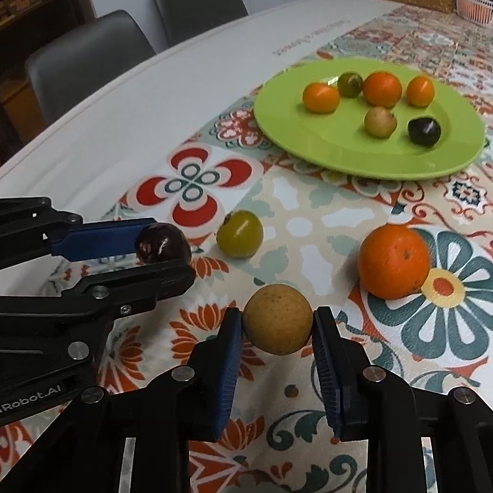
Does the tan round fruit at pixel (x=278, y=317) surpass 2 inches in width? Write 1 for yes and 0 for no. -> 0
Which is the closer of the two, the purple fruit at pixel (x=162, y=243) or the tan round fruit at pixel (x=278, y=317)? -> tan round fruit
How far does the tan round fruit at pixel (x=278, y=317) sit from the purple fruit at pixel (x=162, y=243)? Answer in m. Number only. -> 0.063
